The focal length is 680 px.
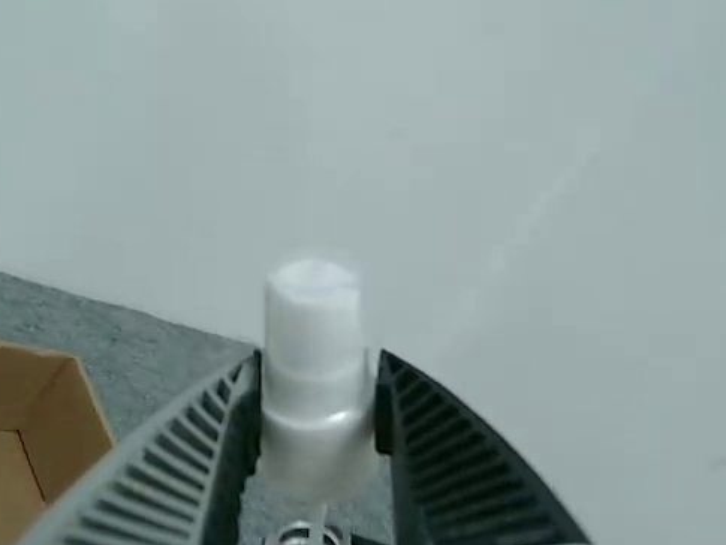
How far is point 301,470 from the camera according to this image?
0.426 feet

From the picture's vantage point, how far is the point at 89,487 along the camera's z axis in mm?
90

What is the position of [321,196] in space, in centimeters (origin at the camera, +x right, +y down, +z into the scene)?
(-3.7, -6.6, 58.9)

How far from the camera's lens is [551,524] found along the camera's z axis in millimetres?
84

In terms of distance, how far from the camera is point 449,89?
566 mm

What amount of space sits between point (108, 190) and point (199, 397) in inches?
18.11

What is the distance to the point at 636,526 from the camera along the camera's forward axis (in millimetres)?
642

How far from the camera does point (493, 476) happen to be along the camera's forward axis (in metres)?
0.09

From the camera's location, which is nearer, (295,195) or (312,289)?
(312,289)

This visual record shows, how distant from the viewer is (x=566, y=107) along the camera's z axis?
61.8 cm

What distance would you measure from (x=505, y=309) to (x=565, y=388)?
0.10 m

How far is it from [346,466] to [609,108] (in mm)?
587

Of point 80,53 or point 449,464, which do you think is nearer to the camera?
point 449,464

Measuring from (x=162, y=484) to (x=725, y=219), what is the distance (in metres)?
0.64

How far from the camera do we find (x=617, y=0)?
1.910 feet

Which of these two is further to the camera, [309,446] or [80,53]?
[80,53]

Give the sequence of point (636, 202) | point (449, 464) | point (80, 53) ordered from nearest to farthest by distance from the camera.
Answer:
point (449, 464) → point (80, 53) → point (636, 202)

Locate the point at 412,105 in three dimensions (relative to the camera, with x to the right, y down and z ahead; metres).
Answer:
(0.041, -0.139, 0.564)

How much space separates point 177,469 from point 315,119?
48.1 centimetres

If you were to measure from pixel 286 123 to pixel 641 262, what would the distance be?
1.170 feet

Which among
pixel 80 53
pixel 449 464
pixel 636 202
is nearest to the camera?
pixel 449 464

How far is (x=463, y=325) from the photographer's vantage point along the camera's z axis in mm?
743

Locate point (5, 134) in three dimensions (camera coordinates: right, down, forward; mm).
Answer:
(-259, -100, 484)
